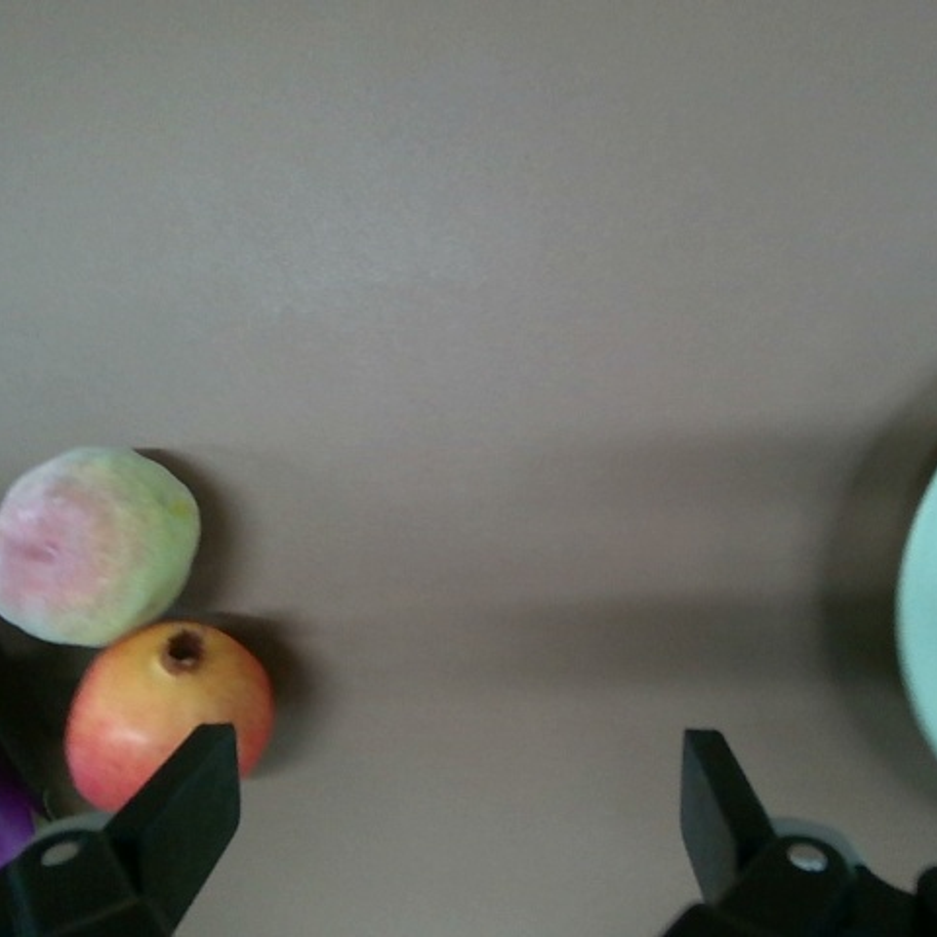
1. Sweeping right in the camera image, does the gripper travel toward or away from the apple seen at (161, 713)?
away from
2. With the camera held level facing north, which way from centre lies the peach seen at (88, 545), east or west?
west
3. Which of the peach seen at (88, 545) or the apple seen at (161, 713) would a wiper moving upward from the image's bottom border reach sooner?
the apple
